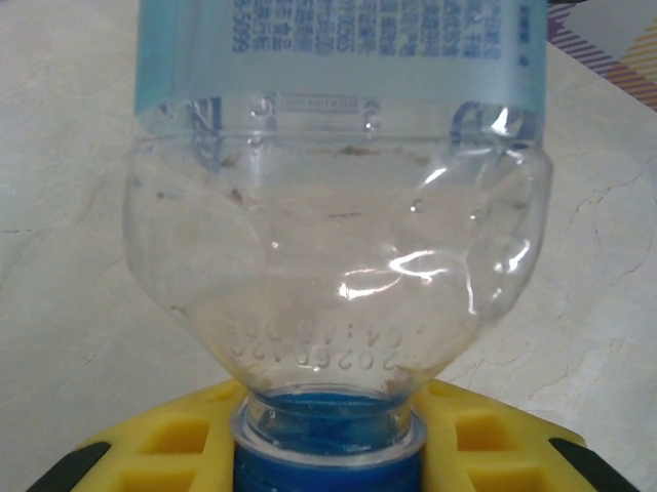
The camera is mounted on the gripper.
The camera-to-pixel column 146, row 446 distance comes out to 62 mm.
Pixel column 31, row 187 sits 299 mm from the camera.
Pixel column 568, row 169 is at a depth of 390 mm.
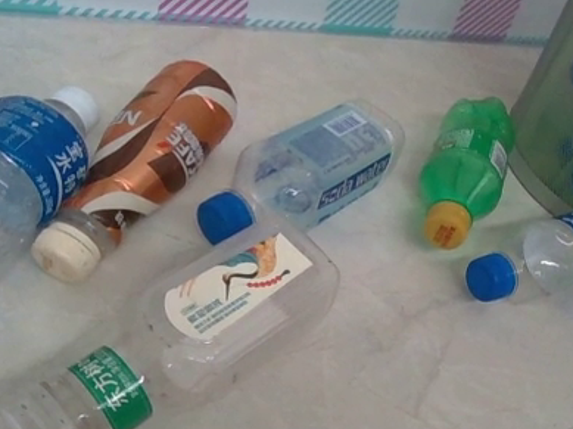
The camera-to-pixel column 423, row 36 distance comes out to 696 mm.
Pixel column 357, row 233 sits 410 mm from the camera.
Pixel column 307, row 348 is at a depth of 333 mm.
